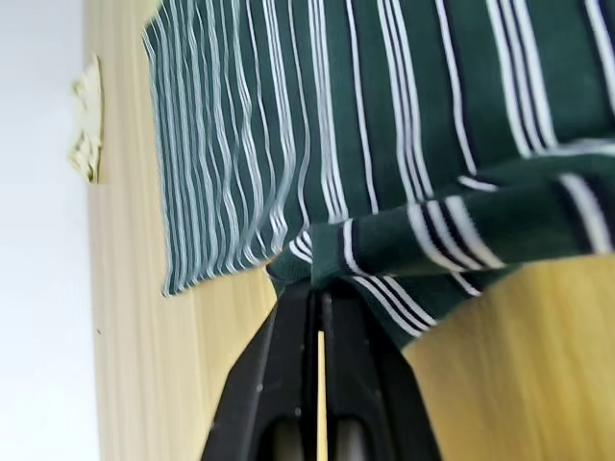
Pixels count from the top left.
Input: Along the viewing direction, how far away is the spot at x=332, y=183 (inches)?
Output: 6 in
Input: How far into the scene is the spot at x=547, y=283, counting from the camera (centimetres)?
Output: 10 cm
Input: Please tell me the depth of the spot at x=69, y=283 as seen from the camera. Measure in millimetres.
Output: 620 mm
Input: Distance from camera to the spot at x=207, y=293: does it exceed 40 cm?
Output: No
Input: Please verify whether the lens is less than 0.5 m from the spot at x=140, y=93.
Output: Yes
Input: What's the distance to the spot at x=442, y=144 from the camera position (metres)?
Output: 0.11 m
